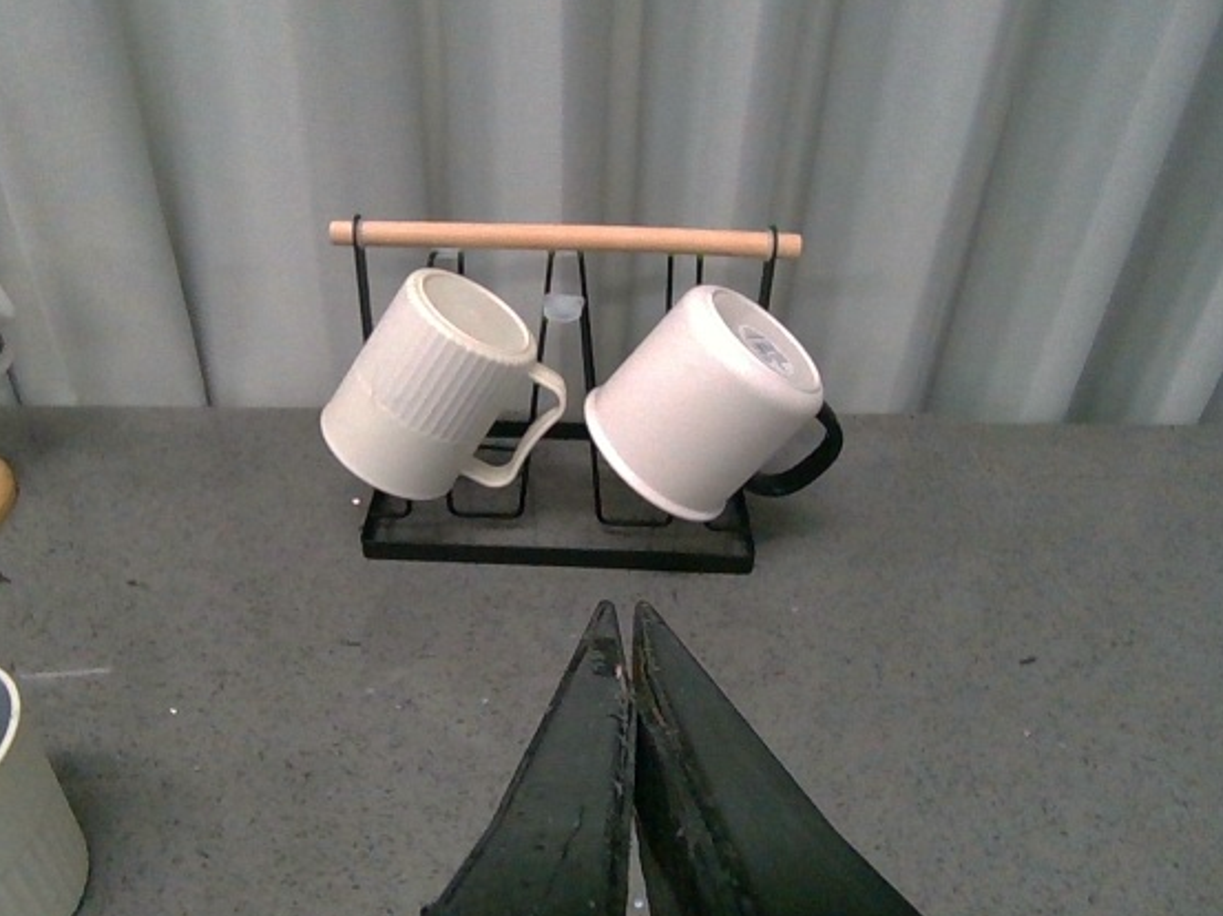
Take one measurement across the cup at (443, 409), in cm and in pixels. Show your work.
True size ≈ 11.4 cm
Edge pixels: (391, 492), (509, 308)
Size in pixels = √((509 - 391)² + (492 - 308)²) = 219 px
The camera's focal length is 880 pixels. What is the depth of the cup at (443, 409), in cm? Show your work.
Depth = focal length · true size / size in pixels = 880 · 11.4 / 219 = 45.8 cm
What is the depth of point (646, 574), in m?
0.502
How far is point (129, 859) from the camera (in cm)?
35.6
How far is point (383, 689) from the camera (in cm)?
43.1
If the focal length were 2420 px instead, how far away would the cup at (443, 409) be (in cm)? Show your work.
Depth = focal length · true size / size in pixels = 2420 · 11.4 / 219 = 126.0 cm
